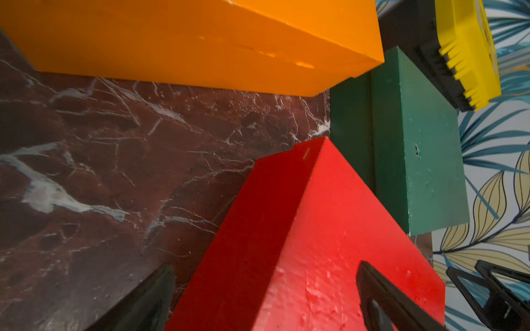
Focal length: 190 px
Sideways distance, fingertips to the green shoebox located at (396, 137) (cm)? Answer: Right 18.4 cm.
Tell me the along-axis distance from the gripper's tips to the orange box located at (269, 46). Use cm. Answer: 13.1 cm.
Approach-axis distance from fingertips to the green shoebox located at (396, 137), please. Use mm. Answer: 185 mm.
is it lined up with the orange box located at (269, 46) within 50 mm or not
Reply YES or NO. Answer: NO.
